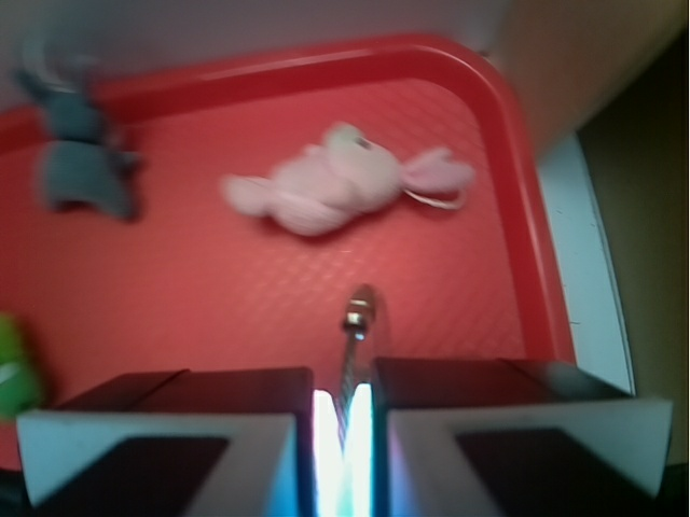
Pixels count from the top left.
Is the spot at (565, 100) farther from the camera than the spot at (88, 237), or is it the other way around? spot at (88, 237)
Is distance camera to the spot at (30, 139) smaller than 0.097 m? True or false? false
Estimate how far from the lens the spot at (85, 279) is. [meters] 0.190
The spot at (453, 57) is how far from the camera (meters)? 0.187
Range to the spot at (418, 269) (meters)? 0.188
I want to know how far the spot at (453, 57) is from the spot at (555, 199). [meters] 0.098
